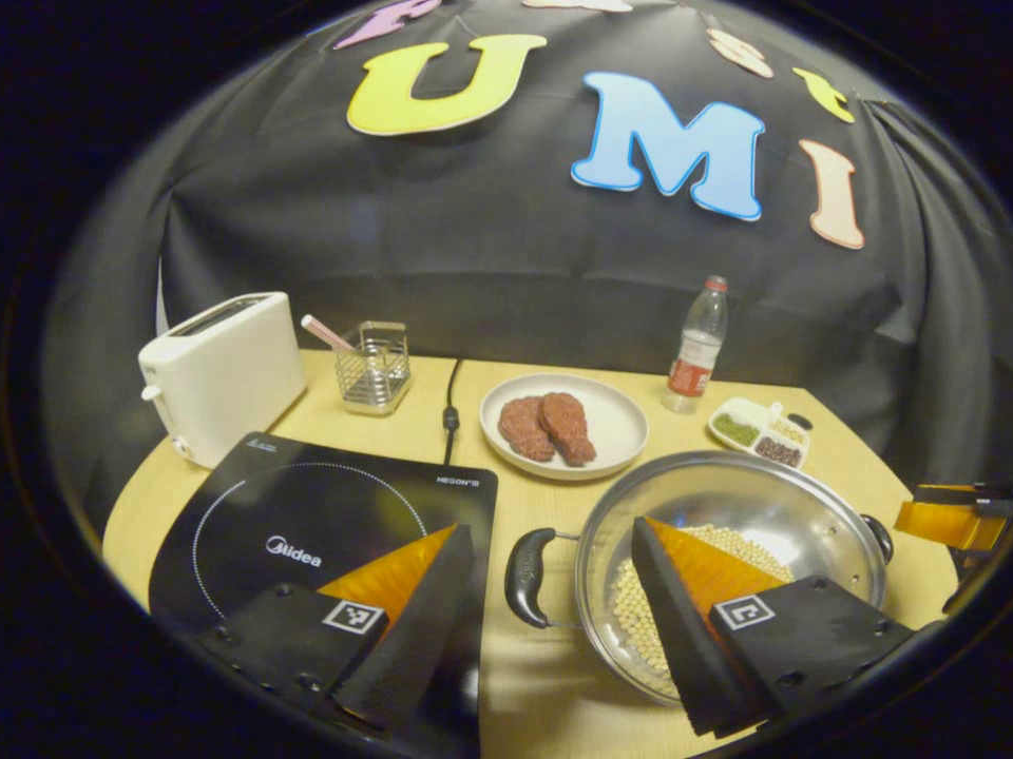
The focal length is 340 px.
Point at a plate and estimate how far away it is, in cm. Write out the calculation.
Location: (616, 423)
Opposite edges: (480, 413), (645, 440)
Size in the image = sqrt((645 - 480)^2 + (440 - 413)^2) = 167 px
True size: about 21.4 cm
Distance = focal length * true size / size in the image = 340 * 21.4 / 167 = 43.6 cm
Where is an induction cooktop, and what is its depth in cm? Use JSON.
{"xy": [303, 509], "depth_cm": 20.1}
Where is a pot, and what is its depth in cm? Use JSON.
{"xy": [720, 488], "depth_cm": 28.3}
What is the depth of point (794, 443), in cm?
41.6
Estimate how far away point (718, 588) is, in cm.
8.2
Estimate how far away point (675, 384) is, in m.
0.495
